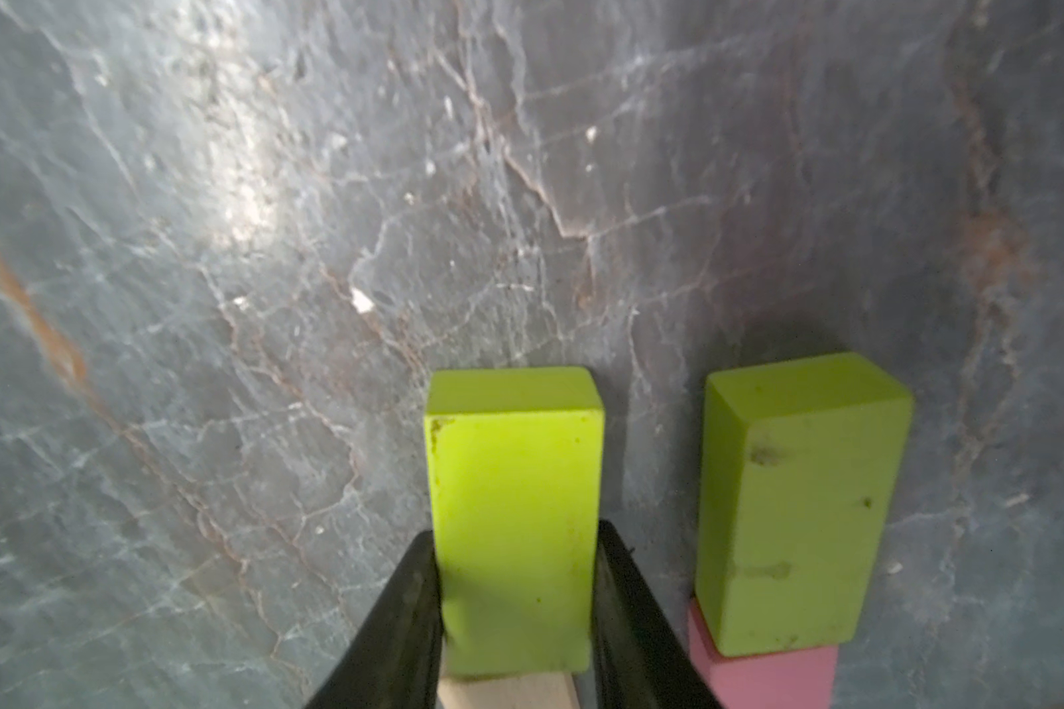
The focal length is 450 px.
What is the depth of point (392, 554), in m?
0.104
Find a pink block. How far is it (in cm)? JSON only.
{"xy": [767, 682], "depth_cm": 10.2}
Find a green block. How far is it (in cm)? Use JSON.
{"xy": [515, 459], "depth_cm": 7.5}
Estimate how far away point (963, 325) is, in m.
0.086
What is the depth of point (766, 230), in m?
0.077
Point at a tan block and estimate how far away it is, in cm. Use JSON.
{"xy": [508, 695], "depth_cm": 10.0}
